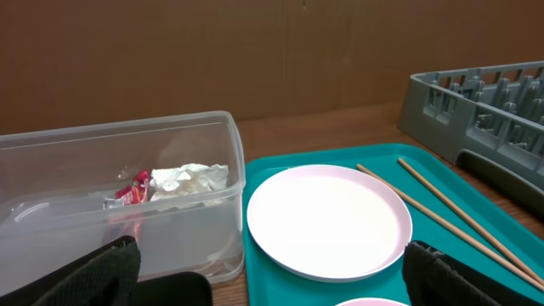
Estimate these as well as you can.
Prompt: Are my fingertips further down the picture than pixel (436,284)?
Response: No.

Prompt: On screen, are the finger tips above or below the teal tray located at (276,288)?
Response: Above.

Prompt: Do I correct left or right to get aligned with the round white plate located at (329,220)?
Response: Right.

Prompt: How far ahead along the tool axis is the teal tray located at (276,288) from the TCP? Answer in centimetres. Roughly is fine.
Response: 11 cm.

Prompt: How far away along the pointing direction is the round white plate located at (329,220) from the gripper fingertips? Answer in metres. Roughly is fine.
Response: 0.19 m.

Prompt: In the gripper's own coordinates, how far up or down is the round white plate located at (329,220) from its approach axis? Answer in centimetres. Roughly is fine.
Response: 15 cm down.

